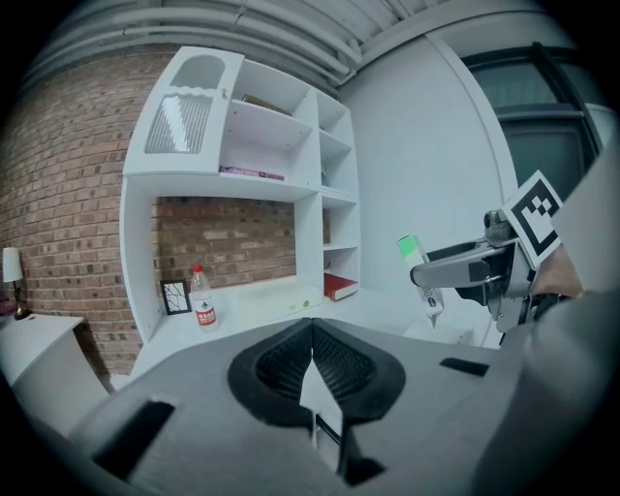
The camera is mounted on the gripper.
Where along the depth axis is the spot at pixel (254, 140), counting from the camera?
1) 1.108 m 2) 1.883 m 3) 0.652 m

3

From the camera, how far is the spot at pixel (366, 228)?
1) 0.618 m 2) 1.134 m 3) 2.080 m 4) 3.817 m

2

What depth does the camera see the spot at pixel (283, 156) at?
1) 1.382 m 2) 0.767 m 3) 0.425 m

2

Is the gap between the camera and the spot at pixel (286, 111) smaller than 0.41 m?
1) No 2) Yes

1

How far does the spot at pixel (193, 232) lie from the point of view of this shot?
1) 0.589 m 2) 1.258 m

1

How much more depth does the spot at pixel (375, 286) have than the spot at pixel (248, 170)?
1) 0.314 m 2) 0.640 m

2

